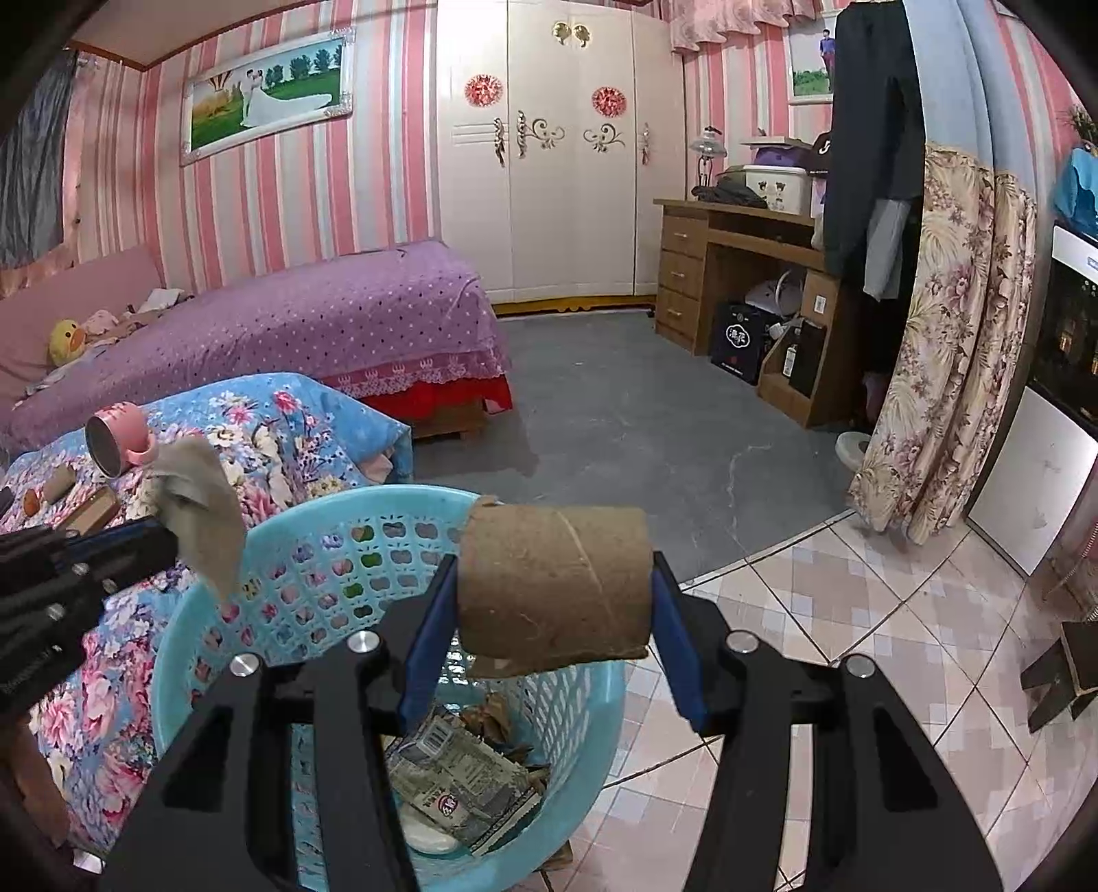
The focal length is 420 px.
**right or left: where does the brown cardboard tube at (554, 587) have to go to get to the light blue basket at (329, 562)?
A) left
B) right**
A

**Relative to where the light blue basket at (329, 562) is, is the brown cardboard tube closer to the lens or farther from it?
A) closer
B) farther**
A

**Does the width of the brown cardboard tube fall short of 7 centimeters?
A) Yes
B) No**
A

